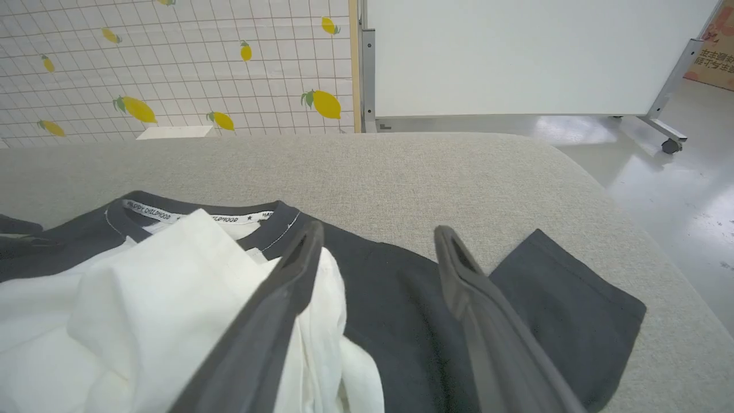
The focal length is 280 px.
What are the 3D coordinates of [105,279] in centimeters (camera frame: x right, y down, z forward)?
(-13.6, 3.9, 14.1)

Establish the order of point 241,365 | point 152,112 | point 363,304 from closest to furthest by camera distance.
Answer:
1. point 241,365
2. point 363,304
3. point 152,112

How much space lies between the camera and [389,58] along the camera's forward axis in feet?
3.111

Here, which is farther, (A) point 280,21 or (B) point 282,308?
(A) point 280,21

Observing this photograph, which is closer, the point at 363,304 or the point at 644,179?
the point at 363,304

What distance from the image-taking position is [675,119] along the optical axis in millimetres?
1114

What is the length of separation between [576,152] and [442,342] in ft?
3.845

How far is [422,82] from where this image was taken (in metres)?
1.002

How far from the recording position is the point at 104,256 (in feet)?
0.760

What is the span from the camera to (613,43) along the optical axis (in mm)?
915

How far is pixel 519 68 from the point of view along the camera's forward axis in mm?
974

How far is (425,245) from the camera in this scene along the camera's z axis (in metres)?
0.243

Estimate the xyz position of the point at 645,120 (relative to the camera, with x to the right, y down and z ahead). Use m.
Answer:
(1.122, -0.340, 1.095)

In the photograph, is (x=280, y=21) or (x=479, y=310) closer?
(x=479, y=310)

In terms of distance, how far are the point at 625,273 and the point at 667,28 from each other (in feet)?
3.963

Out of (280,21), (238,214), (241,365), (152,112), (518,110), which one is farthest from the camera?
(518,110)

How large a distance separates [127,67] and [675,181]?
1.752m

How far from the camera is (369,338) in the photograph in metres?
0.184

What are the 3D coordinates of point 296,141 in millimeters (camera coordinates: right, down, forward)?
(-97, -87, 388)

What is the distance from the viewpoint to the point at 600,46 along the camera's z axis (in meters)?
0.921

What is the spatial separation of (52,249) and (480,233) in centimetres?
38.0

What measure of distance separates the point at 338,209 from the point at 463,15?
89.7cm

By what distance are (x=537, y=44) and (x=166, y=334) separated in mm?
1188
